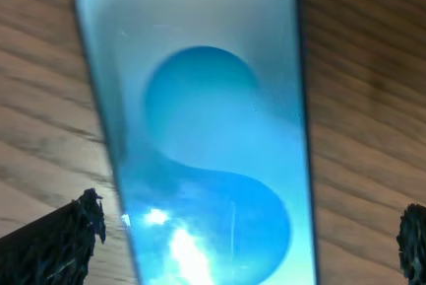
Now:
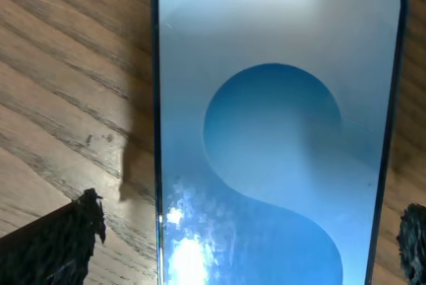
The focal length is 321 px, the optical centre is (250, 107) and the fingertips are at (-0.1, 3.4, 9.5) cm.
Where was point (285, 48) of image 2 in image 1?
[199, 32]
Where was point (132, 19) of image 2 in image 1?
[61, 27]
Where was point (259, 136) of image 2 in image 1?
[194, 113]
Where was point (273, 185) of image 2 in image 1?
[215, 154]
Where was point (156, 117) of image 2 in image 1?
[100, 111]
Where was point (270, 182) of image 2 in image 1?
[212, 152]
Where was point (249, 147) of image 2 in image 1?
[187, 124]
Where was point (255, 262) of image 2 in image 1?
[216, 227]
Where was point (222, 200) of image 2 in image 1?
[175, 175]
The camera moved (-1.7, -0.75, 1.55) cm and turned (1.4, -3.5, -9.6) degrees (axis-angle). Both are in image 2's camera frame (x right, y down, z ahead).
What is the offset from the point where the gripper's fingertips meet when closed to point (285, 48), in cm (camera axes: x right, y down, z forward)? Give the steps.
Same point in image 1: (199, 32)
Lens distortion: small
Corrected for the turn = (199, 32) rotated by (-1.4, 3.5, 9.6) degrees = (231, 35)
Shift in x = 231 - 285 = -54 px
Pixels from centre = 231 - 250 = -19 px
Depth = (focal length * move right - pixels from centre * move ahead) / shift = (321 * (-1.7) - (-19) * 1.55) / (-54) = (-545.7 - (-29.45)) / (-54) = -516.25 / (-54) = 9.6 cm
Right of the camera = (x - centre x) * depth / focal length = (285 - 250) * 9.6 / 321 = 1.0 cm
Down from the camera = (y - centre y) * depth / focal length = (48 - 107) * 9.6 / 321 = -1.8 cm
Offset = (right, down, depth) - fingertips = (1.0, -1.8, 9.6) - (-0.1, 3.4, 9.5) = (1.1, -5.2, 0.1) cm
Between the fingers? no
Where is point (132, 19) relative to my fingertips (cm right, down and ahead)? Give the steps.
Same point in image 1: (61, 27)
Lens distortion: small
Corrected for the turn = (61, 27) rotated by (-1.4, 3.5, 9.6) degrees = (102, 10)
Shift in x = 102 - 132 = -30 px
Pixels from centre = 102 - 250 = -148 px
Depth = (focal length * move right - pixels from centre * move ahead) / shift = (321 * (-1.7) - (-148) * 1.55) / (-30) = (-545.7 - (-229.4)) / (-30) = -316.3 / (-30) = 10.5 cm
Right of the camera = (x - centre x) * depth / focal length = (132 - 250) * 10.5 / 321 = -3.9 cm
Down from the camera = (y - centre y) * depth / focal length = (19 - 107) * 10.5 / 321 = -2.9 cm
Offset = (right, down, depth) - fingertips = (-3.9, -2.9, 10.5) - (-0.1, 3.4, 9.5) = (-3.8, -6.3, 1.0) cm
Between the fingers? no
